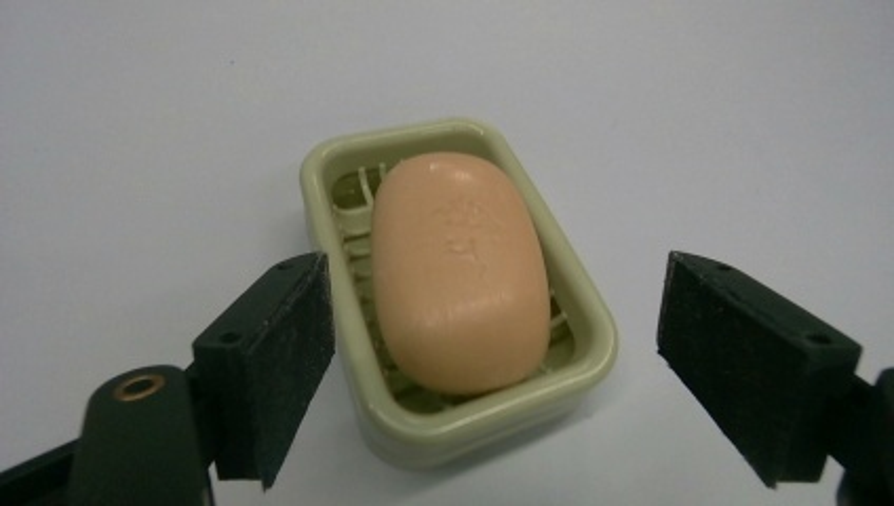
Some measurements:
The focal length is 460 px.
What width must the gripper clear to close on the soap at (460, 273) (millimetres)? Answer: 54
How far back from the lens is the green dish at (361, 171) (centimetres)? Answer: 18.7
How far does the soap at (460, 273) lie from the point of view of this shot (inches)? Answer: 5.4
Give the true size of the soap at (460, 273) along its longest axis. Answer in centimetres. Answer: 8.3
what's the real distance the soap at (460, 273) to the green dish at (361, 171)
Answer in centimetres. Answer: 7.5
